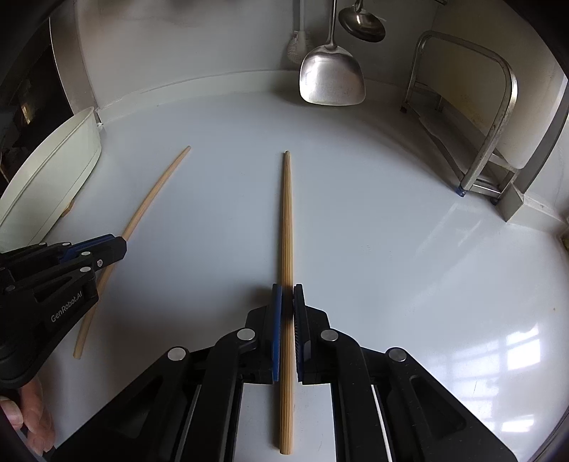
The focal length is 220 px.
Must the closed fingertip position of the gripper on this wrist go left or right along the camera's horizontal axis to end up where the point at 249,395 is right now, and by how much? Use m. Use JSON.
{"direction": "left", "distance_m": 0.021}

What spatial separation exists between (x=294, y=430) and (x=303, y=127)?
28.2cm

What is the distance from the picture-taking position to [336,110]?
0.269 m

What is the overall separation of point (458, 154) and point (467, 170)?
3.1 cm

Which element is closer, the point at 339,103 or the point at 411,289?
the point at 411,289

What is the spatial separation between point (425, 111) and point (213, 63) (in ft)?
1.211

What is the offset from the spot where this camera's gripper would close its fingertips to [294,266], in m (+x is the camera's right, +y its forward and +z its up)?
(0.005, 0.011, 0.021)

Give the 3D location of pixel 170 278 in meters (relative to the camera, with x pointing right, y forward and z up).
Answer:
(-0.079, 0.134, -0.024)

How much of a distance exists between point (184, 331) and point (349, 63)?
34.8 cm

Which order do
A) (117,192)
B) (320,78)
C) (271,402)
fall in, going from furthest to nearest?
(320,78) → (117,192) → (271,402)

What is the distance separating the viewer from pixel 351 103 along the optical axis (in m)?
0.254

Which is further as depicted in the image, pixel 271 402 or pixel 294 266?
pixel 294 266

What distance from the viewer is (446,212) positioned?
16.7cm

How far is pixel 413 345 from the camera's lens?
0.356 ft

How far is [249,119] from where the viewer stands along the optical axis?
24.8cm

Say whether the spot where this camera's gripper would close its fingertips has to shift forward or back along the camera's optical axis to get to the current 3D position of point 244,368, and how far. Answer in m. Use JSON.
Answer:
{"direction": "back", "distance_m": 0.064}

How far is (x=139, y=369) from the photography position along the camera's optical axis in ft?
0.322

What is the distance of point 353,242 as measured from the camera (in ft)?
0.490

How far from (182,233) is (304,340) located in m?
0.123

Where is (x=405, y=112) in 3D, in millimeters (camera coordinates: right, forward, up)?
(209, 287, 226)

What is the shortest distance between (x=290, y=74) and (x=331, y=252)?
323mm

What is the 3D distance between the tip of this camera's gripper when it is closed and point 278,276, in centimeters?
1.8

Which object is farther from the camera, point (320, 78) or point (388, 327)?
point (320, 78)

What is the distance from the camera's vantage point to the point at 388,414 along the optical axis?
48 mm

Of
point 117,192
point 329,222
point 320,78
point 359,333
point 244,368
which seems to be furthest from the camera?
point 320,78

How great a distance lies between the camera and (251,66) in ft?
0.932

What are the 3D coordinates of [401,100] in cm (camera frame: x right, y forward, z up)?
(20.8, 28.9, 25.4)
